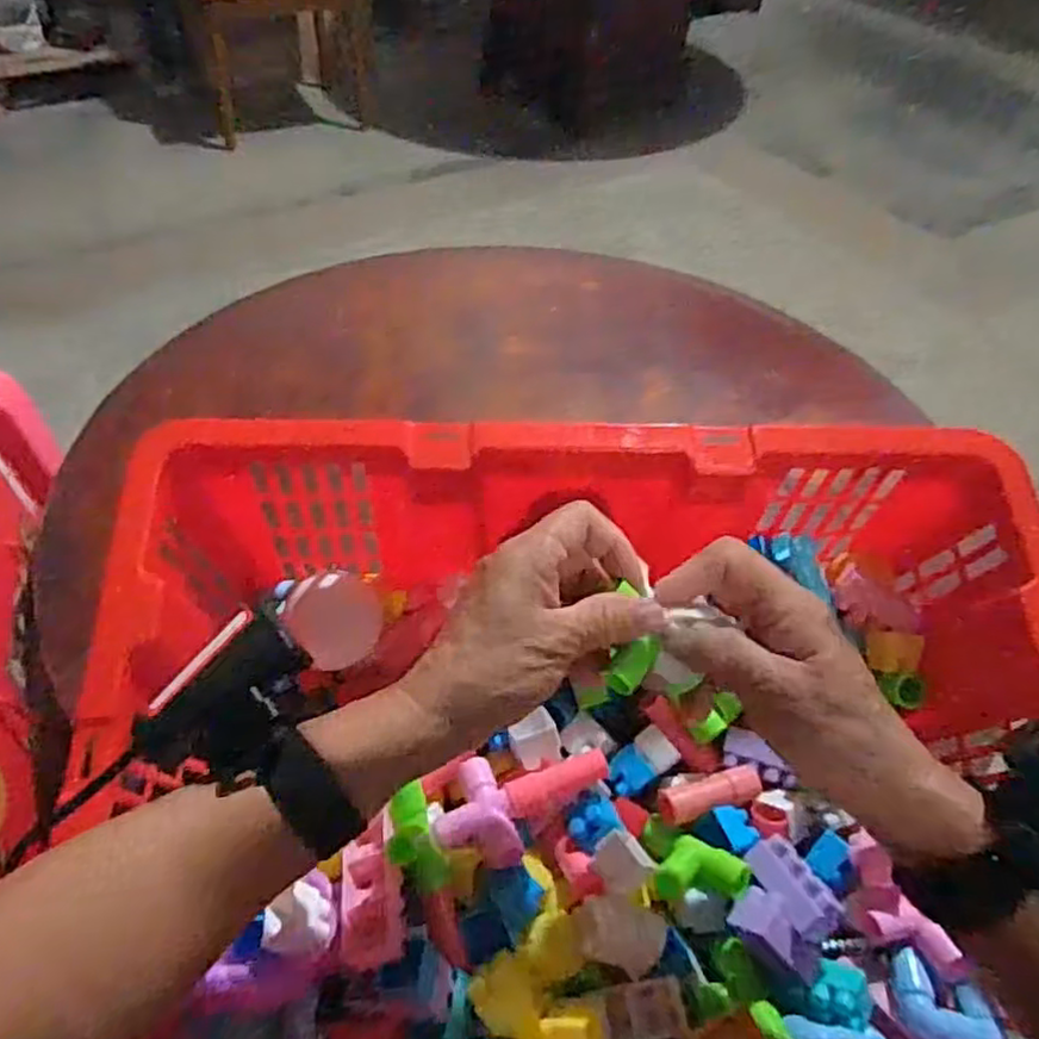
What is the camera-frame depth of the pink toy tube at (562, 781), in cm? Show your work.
Opposite edges: (506, 808), (608, 769)
Actual span across the view ≈ 5.9 cm
Span in pixels = sqrt((608 - 506)^2 + (808 - 769)^2) = 109 px
Focal length ≈ 800 px
Distance = focal length * actual span / span in pixels = 800 * 5.9 / 109 = 43.3 cm
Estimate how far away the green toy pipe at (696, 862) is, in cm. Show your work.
Opposite edges: (653, 876), (750, 876)
Actual span across the view ≈ 5.1 cm
Span in pixels = 750 - 653 = 97 px
Distance = focal length * actual span / span in pixels = 800 * 5.1 / 97 = 42.1 cm
